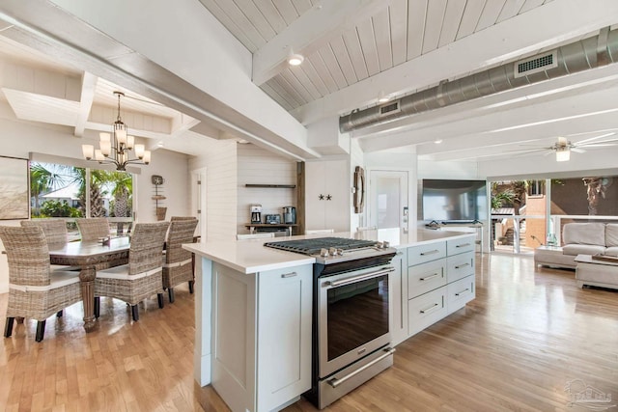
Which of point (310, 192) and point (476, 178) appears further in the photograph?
point (476, 178)

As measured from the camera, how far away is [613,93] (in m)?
3.32

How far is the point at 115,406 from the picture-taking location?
1690 mm

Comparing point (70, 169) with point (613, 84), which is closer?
point (613, 84)

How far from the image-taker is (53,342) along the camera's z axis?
2.50m

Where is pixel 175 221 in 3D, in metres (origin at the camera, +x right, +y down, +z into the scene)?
(-1.71, 0.20, 3.51)

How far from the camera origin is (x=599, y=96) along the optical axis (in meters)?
3.39

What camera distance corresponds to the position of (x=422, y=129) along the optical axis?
4.95 m

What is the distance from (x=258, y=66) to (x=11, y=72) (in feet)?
8.93

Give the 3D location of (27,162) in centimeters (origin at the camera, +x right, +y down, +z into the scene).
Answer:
(-442, -68, 432)

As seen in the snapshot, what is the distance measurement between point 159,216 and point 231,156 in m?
2.36

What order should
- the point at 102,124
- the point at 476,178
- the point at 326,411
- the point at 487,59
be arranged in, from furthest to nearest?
the point at 476,178, the point at 102,124, the point at 487,59, the point at 326,411

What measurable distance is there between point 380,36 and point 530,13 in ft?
3.41

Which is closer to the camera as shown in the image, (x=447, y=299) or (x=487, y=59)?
(x=487, y=59)

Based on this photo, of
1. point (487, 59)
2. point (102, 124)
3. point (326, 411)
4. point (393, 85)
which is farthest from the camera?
point (102, 124)

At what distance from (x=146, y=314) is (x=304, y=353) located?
240 centimetres

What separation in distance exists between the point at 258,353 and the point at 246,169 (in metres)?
4.28

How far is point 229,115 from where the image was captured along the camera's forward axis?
107 inches

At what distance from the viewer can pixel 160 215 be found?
627 cm

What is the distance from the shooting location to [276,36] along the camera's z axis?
2307 millimetres

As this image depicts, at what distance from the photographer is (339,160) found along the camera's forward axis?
196 inches

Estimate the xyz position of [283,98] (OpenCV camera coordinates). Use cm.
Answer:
(-34, -144, 370)

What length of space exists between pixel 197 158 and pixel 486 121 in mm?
6022
